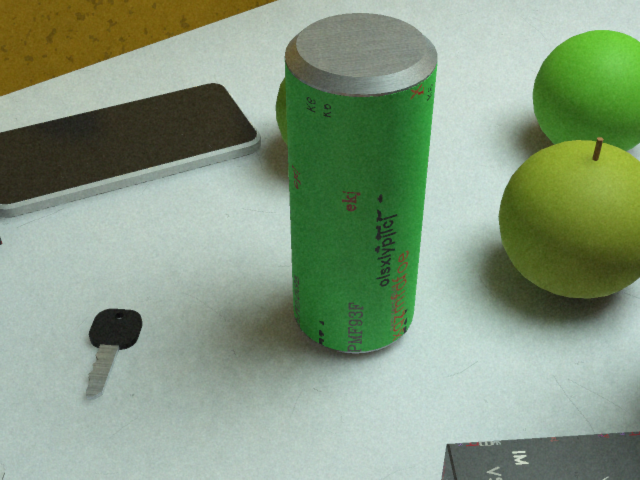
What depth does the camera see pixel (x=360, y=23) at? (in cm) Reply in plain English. It's about 31.5 cm away.
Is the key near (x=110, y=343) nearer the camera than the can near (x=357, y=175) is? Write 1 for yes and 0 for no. 0
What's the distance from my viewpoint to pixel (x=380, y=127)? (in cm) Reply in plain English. I'd say 29.7 cm.
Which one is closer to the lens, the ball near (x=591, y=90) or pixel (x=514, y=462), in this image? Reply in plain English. Looks like pixel (x=514, y=462).
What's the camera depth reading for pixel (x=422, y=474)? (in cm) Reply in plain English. About 33.0 cm.
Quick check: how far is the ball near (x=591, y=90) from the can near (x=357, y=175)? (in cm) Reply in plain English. ~18.2 cm
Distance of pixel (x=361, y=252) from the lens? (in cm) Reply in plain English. It's roughly 33.3 cm from the lens.
